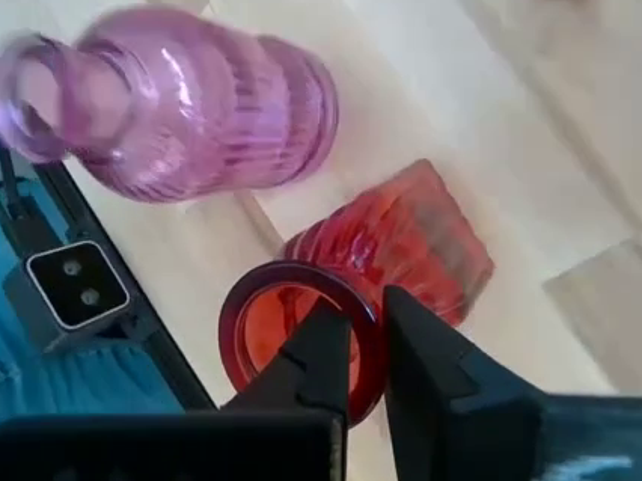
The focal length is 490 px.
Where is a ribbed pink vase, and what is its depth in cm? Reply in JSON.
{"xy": [187, 104], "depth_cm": 13.8}
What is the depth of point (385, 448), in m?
0.24
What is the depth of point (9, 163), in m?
0.28
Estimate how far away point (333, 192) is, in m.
0.23
